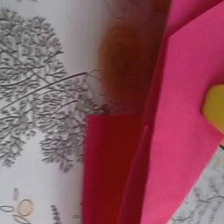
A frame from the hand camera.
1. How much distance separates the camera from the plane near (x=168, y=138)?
about 14.8 cm
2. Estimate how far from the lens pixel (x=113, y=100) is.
about 18.6 cm
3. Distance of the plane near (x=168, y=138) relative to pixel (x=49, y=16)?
about 7.2 cm
